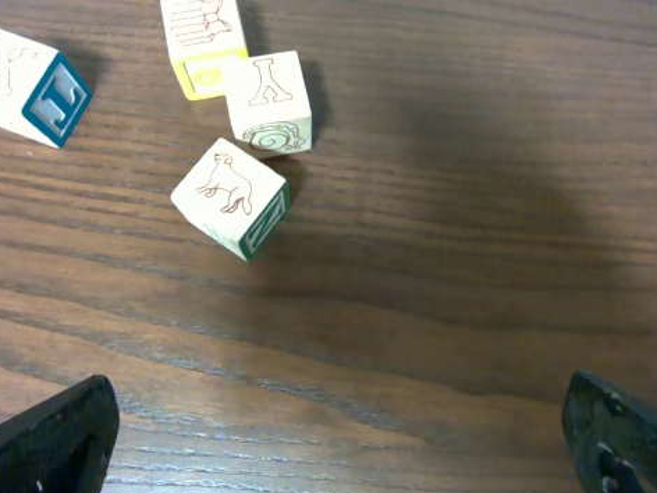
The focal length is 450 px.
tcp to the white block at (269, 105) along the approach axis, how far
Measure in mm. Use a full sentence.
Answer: Along where the gripper points, the separation between its tips and the white block at (269, 105) is 102 mm.
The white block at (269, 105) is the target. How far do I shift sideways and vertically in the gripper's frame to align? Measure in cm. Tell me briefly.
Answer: The gripper should go 2.4 cm left and 5.0 cm up.
